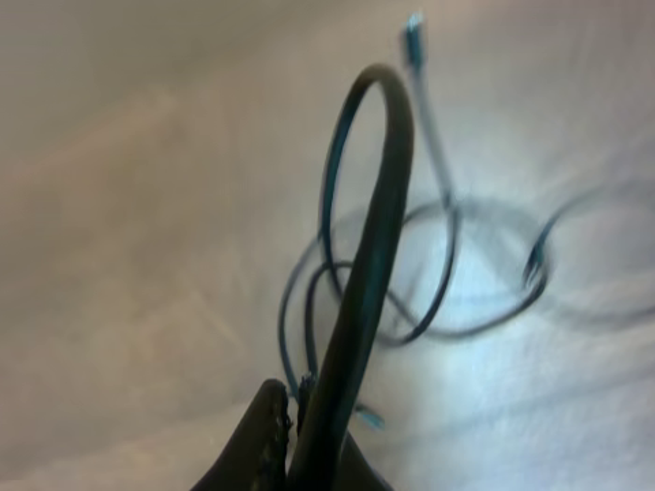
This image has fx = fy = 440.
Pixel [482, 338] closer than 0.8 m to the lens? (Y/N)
Y.
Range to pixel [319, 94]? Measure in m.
0.509
